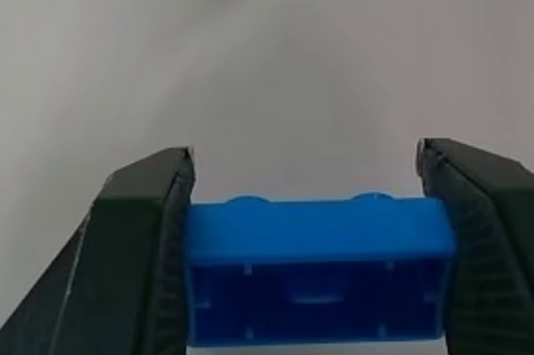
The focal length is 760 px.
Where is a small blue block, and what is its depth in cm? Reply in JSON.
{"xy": [315, 275], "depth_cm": 8.3}
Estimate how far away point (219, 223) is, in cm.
8.5
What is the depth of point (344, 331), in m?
0.088
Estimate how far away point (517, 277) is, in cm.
6.7
